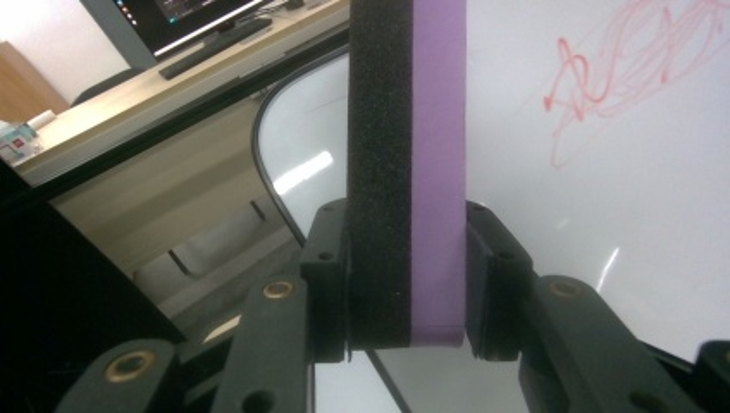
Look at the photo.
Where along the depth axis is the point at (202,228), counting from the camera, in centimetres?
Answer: 139.2 cm
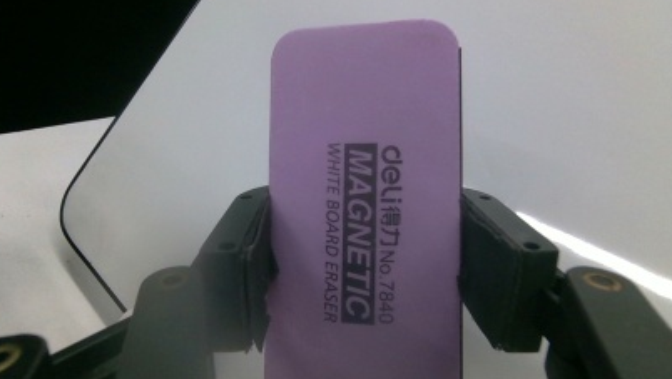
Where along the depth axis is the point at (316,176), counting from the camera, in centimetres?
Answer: 8.5 cm
